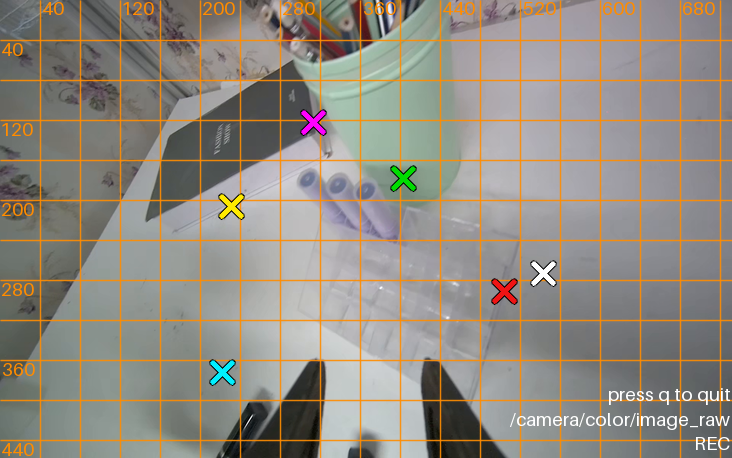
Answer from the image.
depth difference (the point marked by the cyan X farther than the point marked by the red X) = 61mm
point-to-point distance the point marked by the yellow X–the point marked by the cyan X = 198mm
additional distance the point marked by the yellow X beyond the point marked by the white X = 161mm
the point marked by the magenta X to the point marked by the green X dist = 147mm
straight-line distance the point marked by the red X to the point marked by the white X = 33mm
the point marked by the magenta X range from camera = 304mm
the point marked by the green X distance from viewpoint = 223mm
